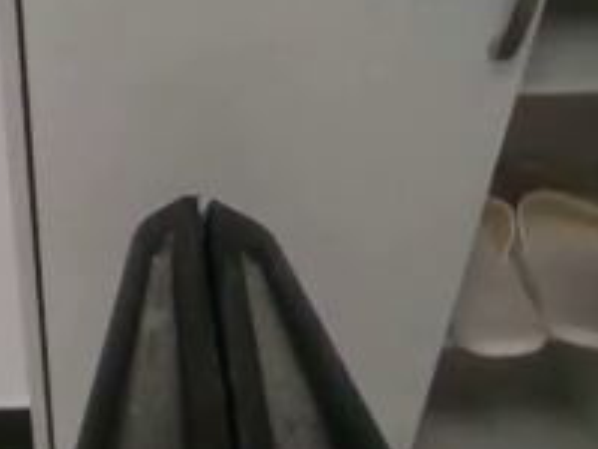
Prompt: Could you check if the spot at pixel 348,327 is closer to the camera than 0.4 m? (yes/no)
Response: No.

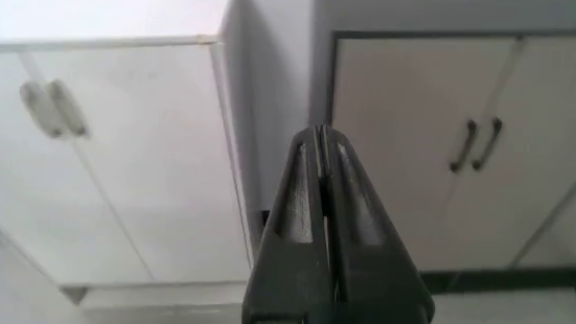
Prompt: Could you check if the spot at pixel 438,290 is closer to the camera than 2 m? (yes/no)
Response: Yes.

